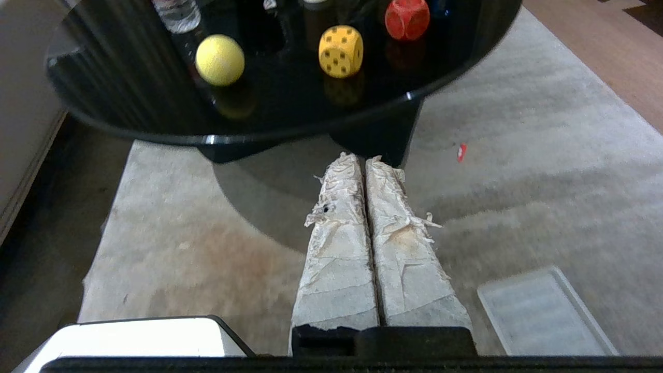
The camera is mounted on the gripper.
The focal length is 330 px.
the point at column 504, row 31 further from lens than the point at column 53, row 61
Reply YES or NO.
NO

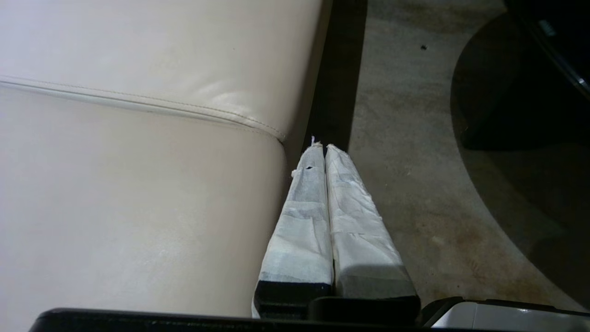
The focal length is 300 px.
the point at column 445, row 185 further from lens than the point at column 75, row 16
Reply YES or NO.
YES

